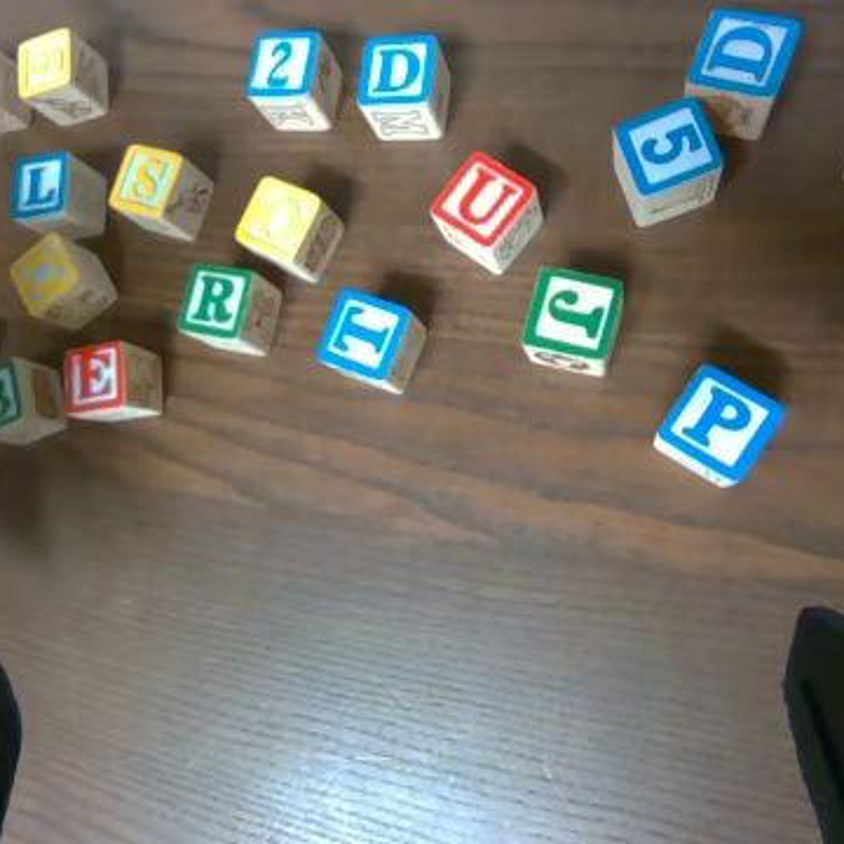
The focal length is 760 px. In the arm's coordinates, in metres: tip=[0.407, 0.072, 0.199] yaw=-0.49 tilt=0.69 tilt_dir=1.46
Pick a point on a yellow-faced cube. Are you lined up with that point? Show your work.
Yellow-faced cube: pixel (291, 230)
Where the gripper would land if lowered straight down: (532, 616)
Offset right in the picture: about -0.088 m
Offset up in the picture: about 0.152 m
Picture right, in the arm's axes = (cos(yaw), sin(yaw)) = (cos(-0.49), sin(-0.49)) = (0.882, -0.471)
Picture up, in the arm's axes = (-sin(yaw), cos(yaw)) = (0.471, 0.882)
Move = offset right * picture right + offset up * picture up = -0.088 * (0.882, -0.471) + 0.152 * (0.471, 0.882) = (-0.006, 0.176) m
Target = tip + move = (0.407, 0.072) + (-0.006, 0.176) = (0.401, 0.248) m
Distance to move = sqrt((-0.006)^2 + 0.176^2) = 0.176 m
Lined up (within 0.02 m)? 0.176 >= 0.02, so no
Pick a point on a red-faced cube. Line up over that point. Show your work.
Red-faced cube: pixel (488, 219)
Where the gripper would land if lowered straight down: (532, 616)
Offset right in the picture: about -0.007 m
Offset up in the picture: about 0.146 m
Picture right, in the arm's axes = (cos(yaw), sin(yaw)) = (cos(-0.49), sin(-0.49)) = (0.882, -0.471)
Picture up, in the arm's axes = (-sin(yaw), cos(yaw)) = (0.471, 0.882)
Move = offset right * picture right + offset up * picture up = -0.007 * (0.882, -0.471) + 0.146 * (0.471, 0.882) = (0.063, 0.132) m
Target = tip + move = (0.407, 0.072) + (0.063, 0.132) = (0.470, 0.204) m
Distance to move = sqrt(0.063^2 + 0.132^2) = 0.146 m
Lined up before moving (within 0.02 m)? 0.146 >= 0.02, so no
